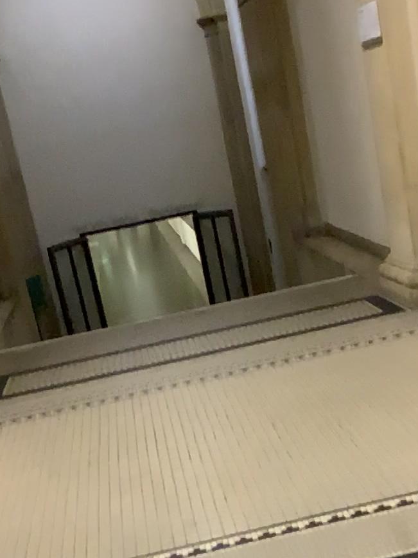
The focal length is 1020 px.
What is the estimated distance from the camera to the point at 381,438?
4.05 meters

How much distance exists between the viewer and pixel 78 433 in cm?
496

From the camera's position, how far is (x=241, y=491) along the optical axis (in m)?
3.79

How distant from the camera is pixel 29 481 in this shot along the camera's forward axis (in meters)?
4.38

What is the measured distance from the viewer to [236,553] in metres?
3.27

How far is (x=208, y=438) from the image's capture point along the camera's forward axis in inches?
177
